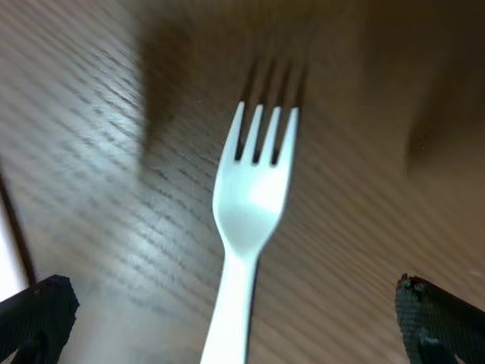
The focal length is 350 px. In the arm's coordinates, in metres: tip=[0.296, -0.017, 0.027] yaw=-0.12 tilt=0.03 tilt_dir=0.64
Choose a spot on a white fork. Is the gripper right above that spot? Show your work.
White fork: pixel (252, 184)
Spot straight below the gripper: (227, 226)
Error right in the image ≈ 0.008 m
Error up in the image ≈ 0.017 m
Image right, in the arm's axes = (cos(yaw), sin(yaw)) = (cos(-0.12), sin(-0.12)) = (0.993, -0.120)
Image up, in the arm's axes = (-sin(yaw), cos(yaw)) = (0.120, 0.993)
Move = error right × image right + error up × image up = 0.008 × (0.993, -0.120) + 0.017 × (0.120, 0.993) = (0.010, 0.016) m
Target = tip + move = (0.296, -0.017) + (0.010, 0.016) = (0.306, -0.001) m
Length of the move = √(0.010² + 0.016²) = 0.019 m
Lined up (within 0.02 m)? 0.019 < 0.02, so yes
